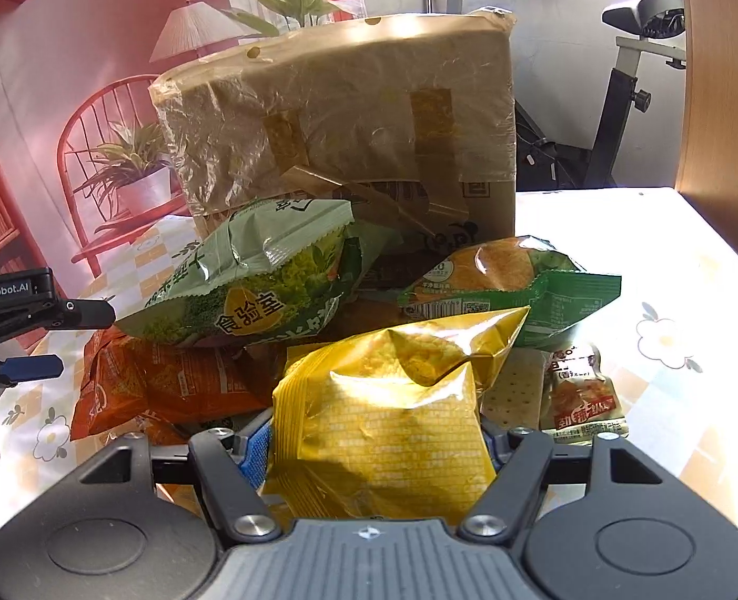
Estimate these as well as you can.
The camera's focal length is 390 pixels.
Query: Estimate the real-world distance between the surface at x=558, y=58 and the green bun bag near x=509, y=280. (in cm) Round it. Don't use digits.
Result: One hundred twenty-two centimetres
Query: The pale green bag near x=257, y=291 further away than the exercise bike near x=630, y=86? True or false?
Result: False
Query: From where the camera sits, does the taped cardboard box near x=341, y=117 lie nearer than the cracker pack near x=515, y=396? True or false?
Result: False
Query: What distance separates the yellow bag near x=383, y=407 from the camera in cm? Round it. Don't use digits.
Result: Ten centimetres
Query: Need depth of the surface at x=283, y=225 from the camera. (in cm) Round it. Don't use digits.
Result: Nineteen centimetres
